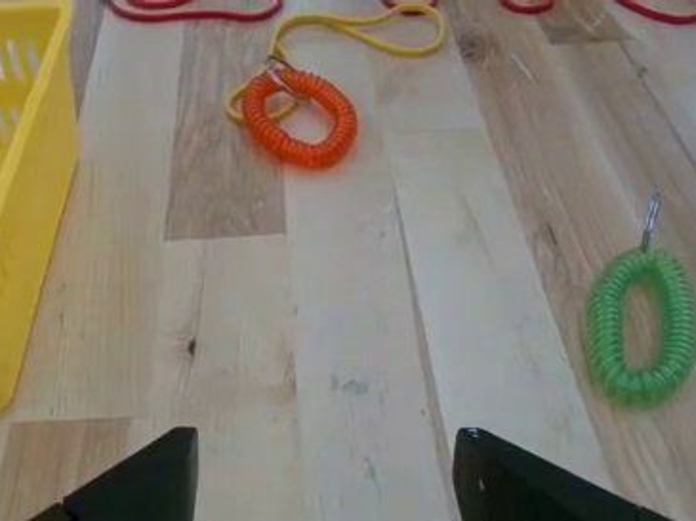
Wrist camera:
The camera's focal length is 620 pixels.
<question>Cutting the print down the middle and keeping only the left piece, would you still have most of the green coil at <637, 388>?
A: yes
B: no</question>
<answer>B: no</answer>
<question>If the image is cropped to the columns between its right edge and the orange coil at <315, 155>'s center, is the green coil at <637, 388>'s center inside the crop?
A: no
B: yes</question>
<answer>B: yes</answer>
